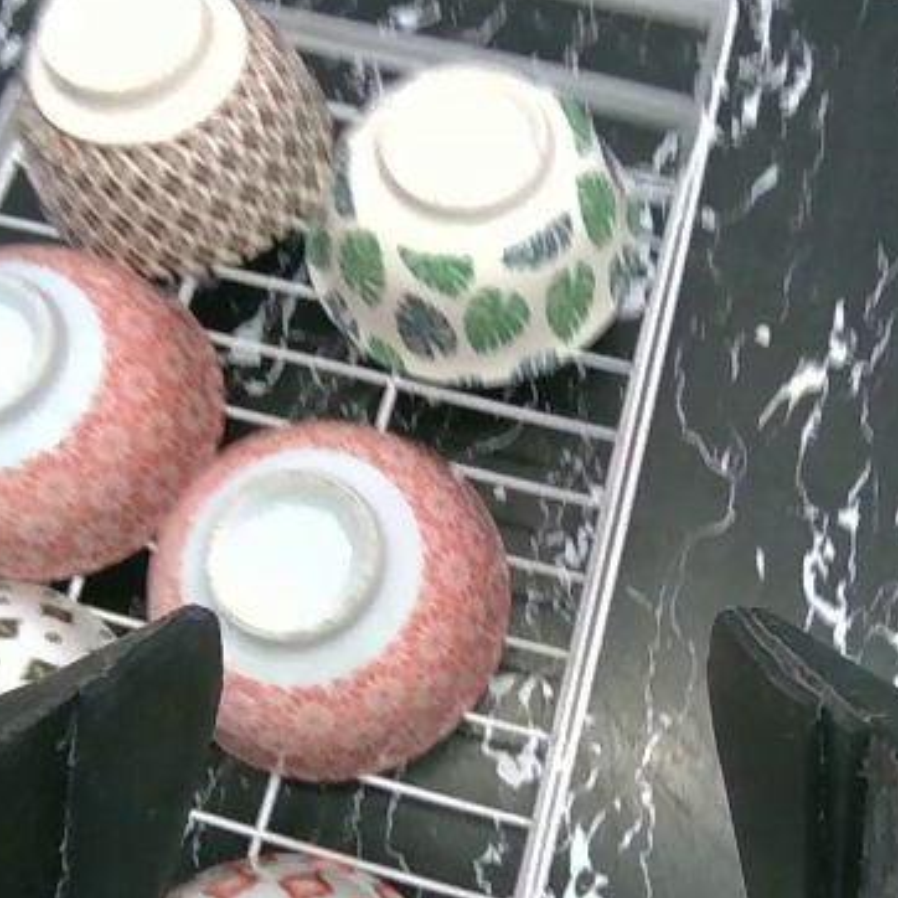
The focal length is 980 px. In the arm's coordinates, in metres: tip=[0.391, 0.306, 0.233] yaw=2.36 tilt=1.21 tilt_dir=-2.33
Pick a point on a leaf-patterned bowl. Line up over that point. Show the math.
Leaf-patterned bowl: at (475, 246)
Where the gripper would land: (515, 752)
Error right in the image ≈ -0.007 m
Error up in the image ≈ 0.146 m
Image right, in the arm's axes = (cos(yaw), sin(yaw)) = (cos(2.36), sin(2.36)) = (-0.710, 0.704)
Image up, in the arm's axes = (-sin(yaw), cos(yaw)) = (-0.704, -0.710)
Move = error right × image right + error up × image up = -0.007 × (-0.710, 0.704) + 0.146 × (-0.704, -0.710) = (-0.098, -0.109) m
New position = tip + move = (0.391, 0.306) + (-0.098, -0.109) = (0.293, 0.197) m
Distance to move = √((-0.098)² + (-0.109)²) = 0.147 m
Lined up already (within 0.02 m)? 0.147 ≥ 0.02, so no
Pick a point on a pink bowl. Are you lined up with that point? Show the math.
Pink bowl: at (45, 395)
Where the gripper would land: (515, 752)
Error right in the image ≈ -0.134 m
Error up in the image ≈ 0.095 m
Image right, in the arm's axes = (cos(yaw), sin(yaw)) = (cos(2.36), sin(2.36)) = (-0.710, 0.704)
Image up, in the arm's axes = (-sin(yaw), cos(yaw)) = (-0.704, -0.710)
Move = error right × image right + error up × image up = -0.134 × (-0.710, 0.704) + 0.095 × (-0.704, -0.710) = (0.028, -0.162) m
New position = tip + move = (0.391, 0.306) + (0.028, -0.162) = (0.419, 0.144) m
Distance to move = √(0.028² + (-0.162)²) = 0.164 m
Lined up (within 0.02 m)? 0.164 ≥ 0.02, so no
